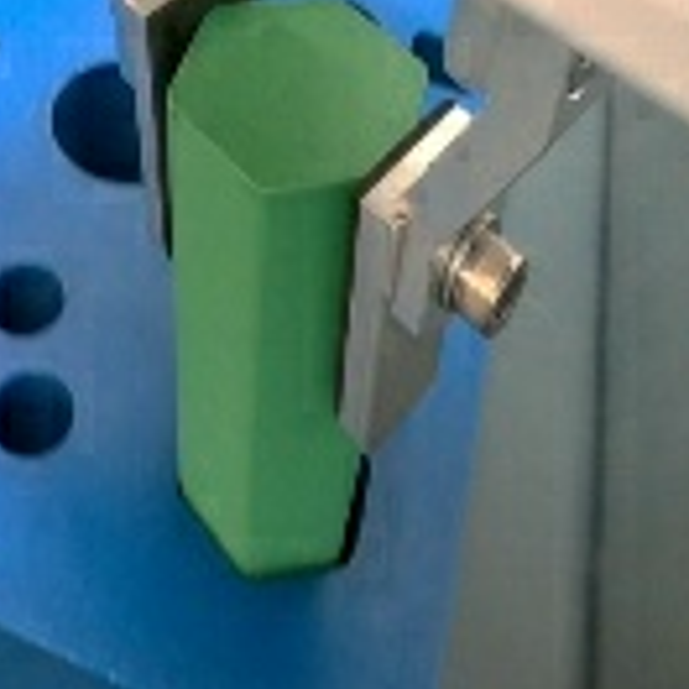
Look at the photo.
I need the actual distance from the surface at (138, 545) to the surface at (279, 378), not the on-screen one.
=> The distance is about 4.8 cm.
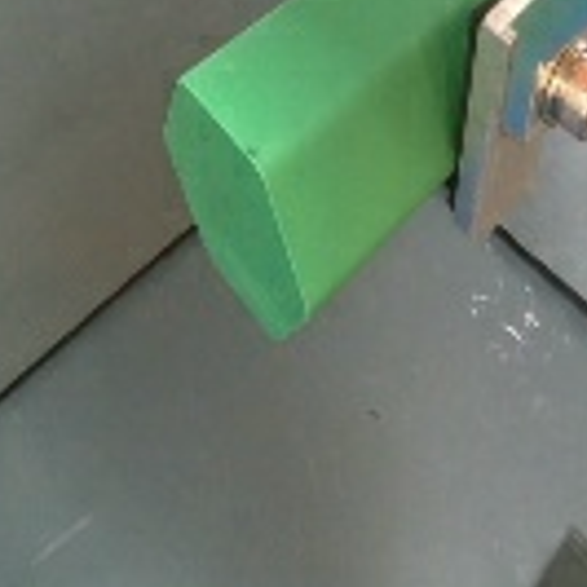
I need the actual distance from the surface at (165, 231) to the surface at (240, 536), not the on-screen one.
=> The distance is about 14.4 cm.
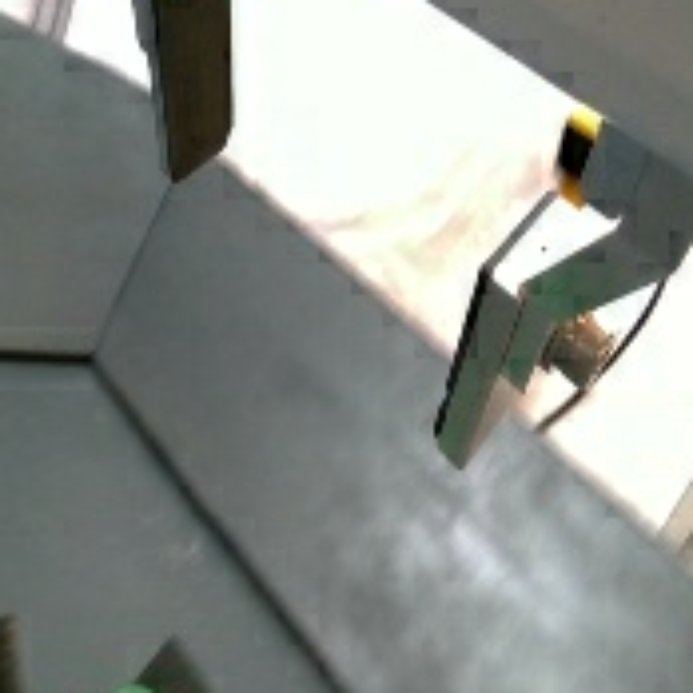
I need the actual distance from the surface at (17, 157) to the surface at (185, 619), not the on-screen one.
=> The distance is about 30.5 cm.
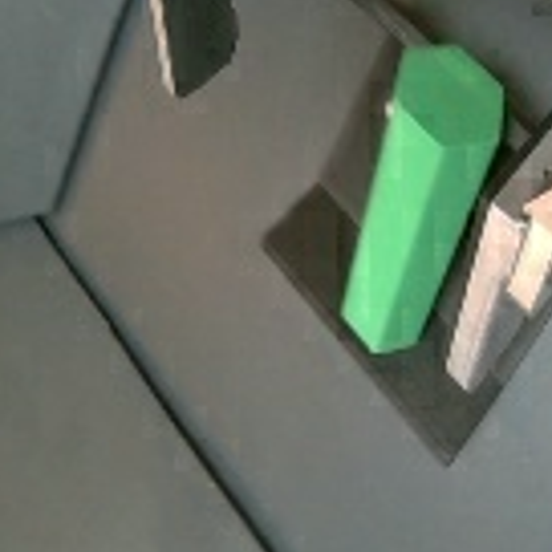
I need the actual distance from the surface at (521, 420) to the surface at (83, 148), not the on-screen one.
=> The distance is about 30.1 cm.
